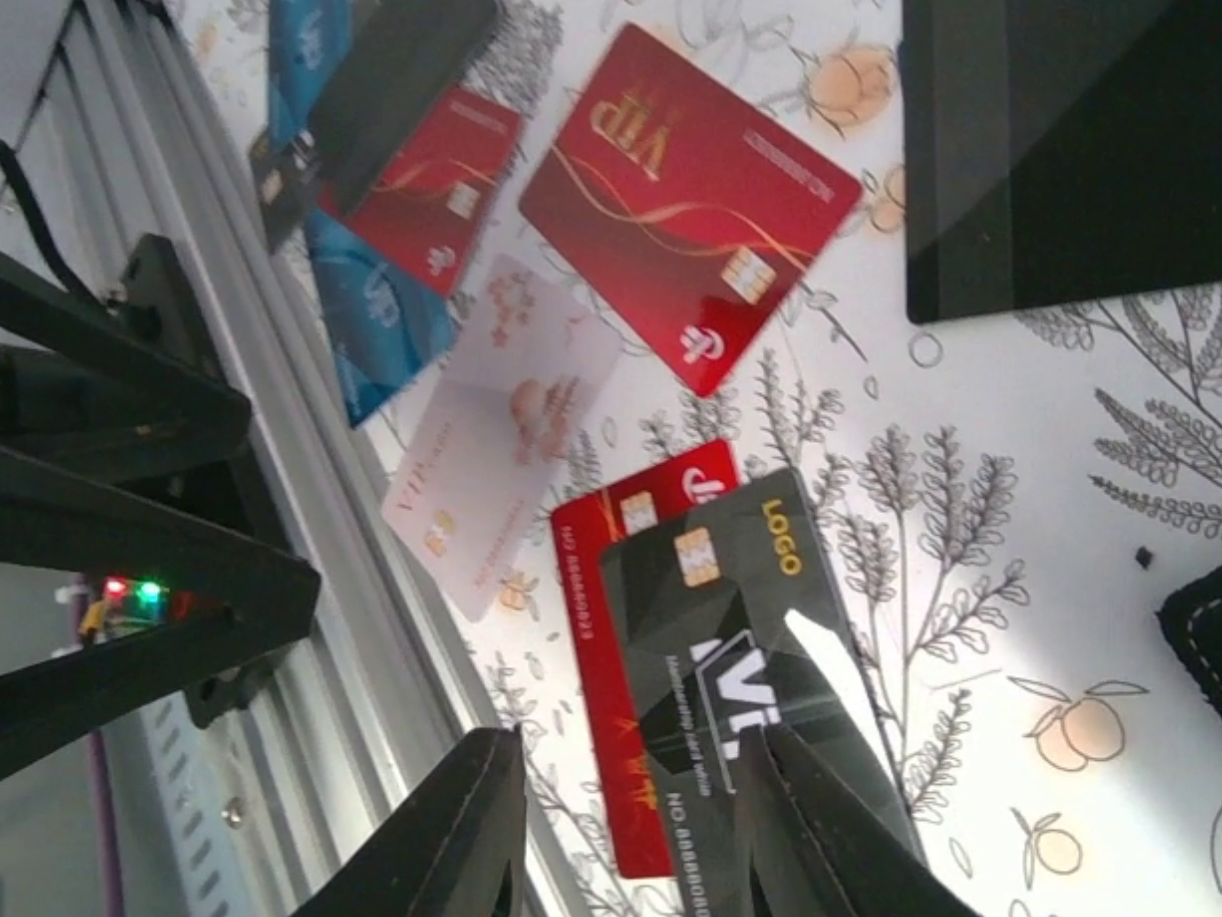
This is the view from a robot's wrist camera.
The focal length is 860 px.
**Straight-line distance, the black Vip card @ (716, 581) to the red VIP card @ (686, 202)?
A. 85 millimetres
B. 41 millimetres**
A

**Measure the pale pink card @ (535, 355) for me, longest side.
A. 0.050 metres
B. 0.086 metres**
B

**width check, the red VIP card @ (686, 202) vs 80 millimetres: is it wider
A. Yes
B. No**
B

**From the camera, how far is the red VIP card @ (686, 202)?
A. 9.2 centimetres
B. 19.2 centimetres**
B

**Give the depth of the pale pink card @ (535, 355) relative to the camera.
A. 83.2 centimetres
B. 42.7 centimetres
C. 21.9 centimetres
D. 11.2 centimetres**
C

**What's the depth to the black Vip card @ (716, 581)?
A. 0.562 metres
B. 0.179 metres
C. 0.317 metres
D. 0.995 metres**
B

